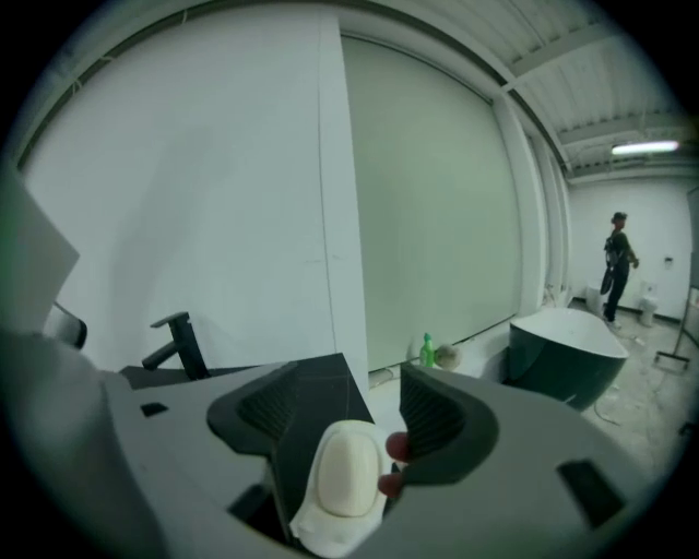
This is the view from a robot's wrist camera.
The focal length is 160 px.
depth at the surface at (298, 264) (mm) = 391
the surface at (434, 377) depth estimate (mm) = 67
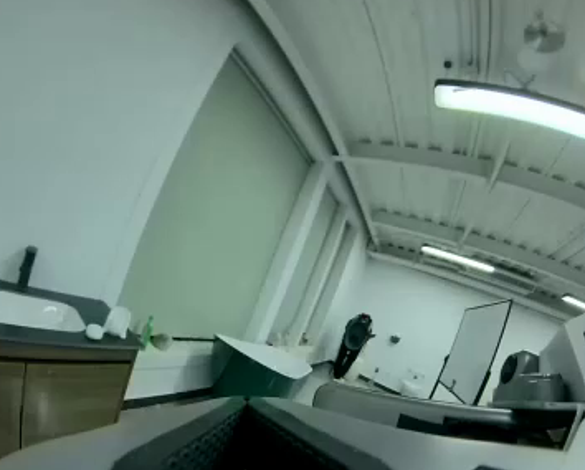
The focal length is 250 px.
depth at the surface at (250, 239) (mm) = 2191
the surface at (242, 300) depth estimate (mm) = 2279
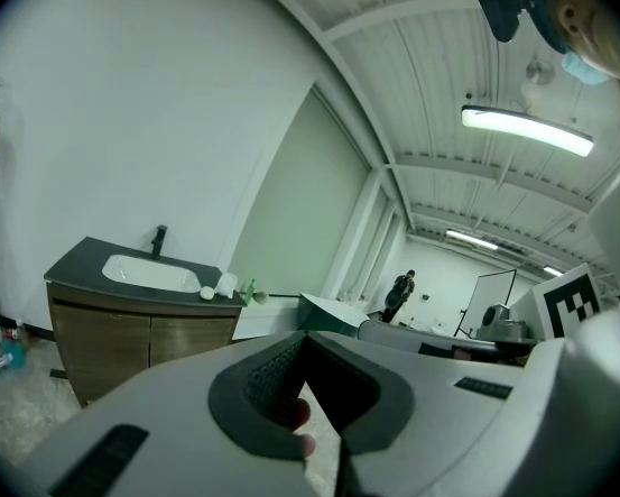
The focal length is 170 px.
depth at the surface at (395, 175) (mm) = 2517
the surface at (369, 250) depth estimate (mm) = 3194
